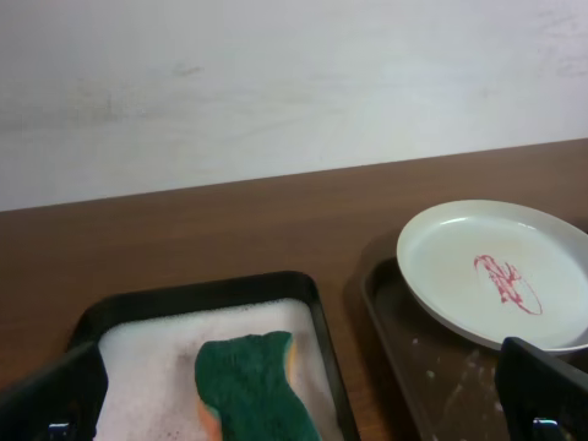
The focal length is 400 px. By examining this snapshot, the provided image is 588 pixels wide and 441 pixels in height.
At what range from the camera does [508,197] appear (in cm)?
52.6

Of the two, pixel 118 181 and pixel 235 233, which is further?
pixel 118 181

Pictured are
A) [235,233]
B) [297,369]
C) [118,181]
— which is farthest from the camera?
[118,181]

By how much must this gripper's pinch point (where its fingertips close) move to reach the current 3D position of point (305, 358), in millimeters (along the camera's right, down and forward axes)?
(7, 70, 205)

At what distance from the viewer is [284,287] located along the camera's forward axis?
354 mm

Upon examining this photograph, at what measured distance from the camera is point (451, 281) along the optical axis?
358 mm

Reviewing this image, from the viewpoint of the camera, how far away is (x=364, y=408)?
27.1 centimetres

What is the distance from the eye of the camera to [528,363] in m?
0.08

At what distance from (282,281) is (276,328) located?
0.04 meters

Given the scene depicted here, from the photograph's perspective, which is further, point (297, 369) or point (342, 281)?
point (342, 281)

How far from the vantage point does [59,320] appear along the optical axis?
14.98 inches

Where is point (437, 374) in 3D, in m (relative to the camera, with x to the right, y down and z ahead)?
(0.106, 0.113, 0.288)

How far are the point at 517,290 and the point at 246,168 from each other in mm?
419

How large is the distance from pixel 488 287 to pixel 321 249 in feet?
0.58

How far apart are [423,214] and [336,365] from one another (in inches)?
7.67

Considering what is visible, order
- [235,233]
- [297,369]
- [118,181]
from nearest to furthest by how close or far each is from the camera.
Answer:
[297,369] < [235,233] < [118,181]

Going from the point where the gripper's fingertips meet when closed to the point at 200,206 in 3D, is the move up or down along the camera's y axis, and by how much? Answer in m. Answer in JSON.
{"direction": "up", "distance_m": 0.054}

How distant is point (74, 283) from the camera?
430 mm

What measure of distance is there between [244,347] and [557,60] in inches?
26.11

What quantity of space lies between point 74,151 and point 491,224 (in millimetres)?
561

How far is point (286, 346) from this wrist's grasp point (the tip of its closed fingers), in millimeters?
192

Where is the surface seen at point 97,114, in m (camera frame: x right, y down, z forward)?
(-0.274, -0.148, 0.559)

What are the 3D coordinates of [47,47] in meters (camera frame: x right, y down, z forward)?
(-0.315, -0.221, 0.512)

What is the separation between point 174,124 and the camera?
1.905 ft

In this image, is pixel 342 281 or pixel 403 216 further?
pixel 403 216

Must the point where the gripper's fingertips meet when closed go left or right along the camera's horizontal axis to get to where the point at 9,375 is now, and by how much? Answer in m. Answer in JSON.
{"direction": "left", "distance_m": 0.233}

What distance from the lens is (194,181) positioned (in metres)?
0.63
